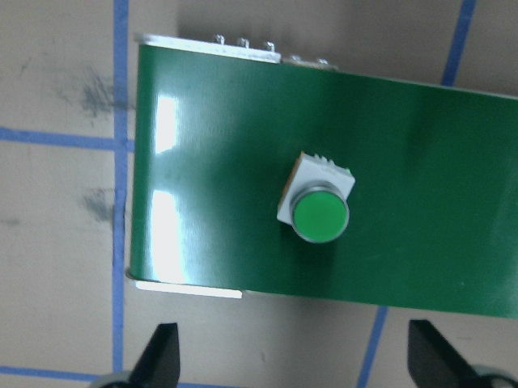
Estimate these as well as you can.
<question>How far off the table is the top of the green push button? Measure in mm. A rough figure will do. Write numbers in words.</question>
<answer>Ninety-seven millimetres.</answer>
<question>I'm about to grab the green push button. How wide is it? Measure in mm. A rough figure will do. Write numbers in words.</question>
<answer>Thirty-two millimetres.</answer>
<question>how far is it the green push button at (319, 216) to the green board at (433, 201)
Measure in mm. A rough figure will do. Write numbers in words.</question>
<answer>Eighty millimetres.</answer>
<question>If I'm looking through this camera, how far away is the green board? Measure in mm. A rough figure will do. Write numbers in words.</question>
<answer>Two hundred thirty-six millimetres.</answer>
